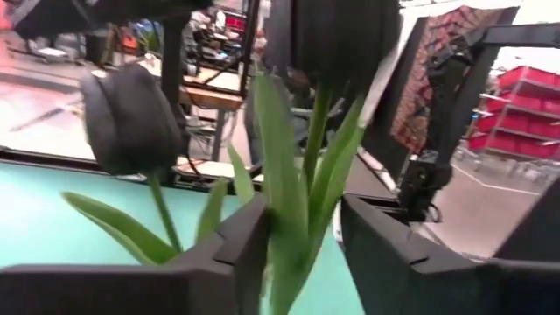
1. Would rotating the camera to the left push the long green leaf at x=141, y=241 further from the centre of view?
no
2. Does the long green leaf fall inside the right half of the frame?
no
